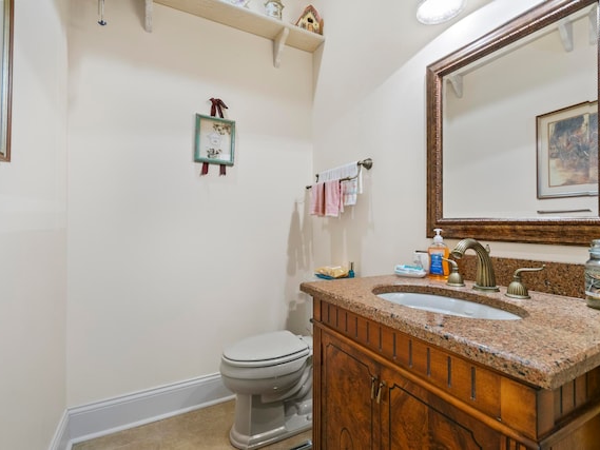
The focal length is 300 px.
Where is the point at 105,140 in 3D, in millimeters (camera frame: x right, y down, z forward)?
(-1113, -485, 1728)

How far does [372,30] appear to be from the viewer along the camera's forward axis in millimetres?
1742

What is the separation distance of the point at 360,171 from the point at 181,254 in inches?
48.6

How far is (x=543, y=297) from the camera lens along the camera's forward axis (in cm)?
91

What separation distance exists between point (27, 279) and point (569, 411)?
158 centimetres

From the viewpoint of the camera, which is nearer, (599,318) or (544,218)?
(599,318)

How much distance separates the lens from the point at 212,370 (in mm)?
1971

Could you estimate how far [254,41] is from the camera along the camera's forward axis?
217cm

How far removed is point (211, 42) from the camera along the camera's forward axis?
2.03 m

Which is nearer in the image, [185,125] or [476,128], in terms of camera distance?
[476,128]

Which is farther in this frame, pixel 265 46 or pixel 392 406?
pixel 265 46

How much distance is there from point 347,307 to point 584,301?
70 centimetres

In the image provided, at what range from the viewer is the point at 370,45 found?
1.76 metres

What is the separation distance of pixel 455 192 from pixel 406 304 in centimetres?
55

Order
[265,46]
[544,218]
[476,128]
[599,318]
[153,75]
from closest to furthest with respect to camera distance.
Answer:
[599,318] < [544,218] < [476,128] < [153,75] < [265,46]

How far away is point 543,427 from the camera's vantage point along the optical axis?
507mm

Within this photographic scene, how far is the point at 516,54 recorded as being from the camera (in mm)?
1088

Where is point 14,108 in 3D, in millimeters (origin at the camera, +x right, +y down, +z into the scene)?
(-903, -370, 959)

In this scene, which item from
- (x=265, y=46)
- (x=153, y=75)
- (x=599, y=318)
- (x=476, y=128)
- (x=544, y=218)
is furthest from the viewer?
(x=265, y=46)

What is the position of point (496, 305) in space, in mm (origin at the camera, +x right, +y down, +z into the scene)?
(617, 252, 913)

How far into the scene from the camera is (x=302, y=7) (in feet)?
7.72

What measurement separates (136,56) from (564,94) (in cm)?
213

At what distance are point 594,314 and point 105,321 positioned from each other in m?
2.12
